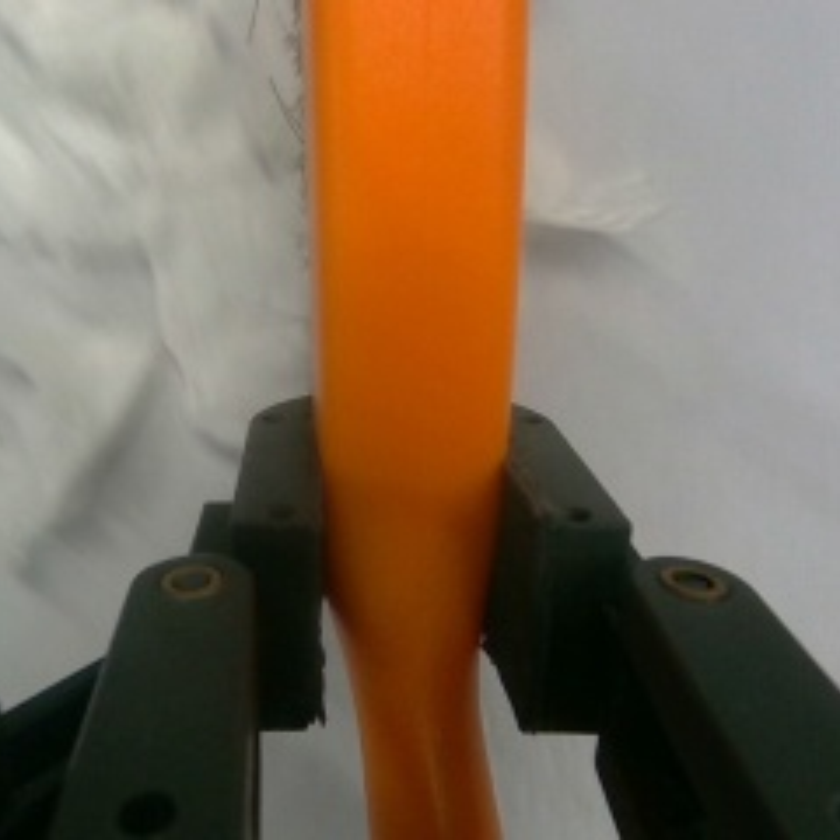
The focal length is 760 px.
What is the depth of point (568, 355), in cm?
16.0
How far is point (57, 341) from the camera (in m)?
0.175
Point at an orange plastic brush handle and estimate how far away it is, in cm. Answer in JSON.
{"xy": [414, 61], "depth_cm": 7.5}
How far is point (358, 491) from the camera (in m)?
0.087
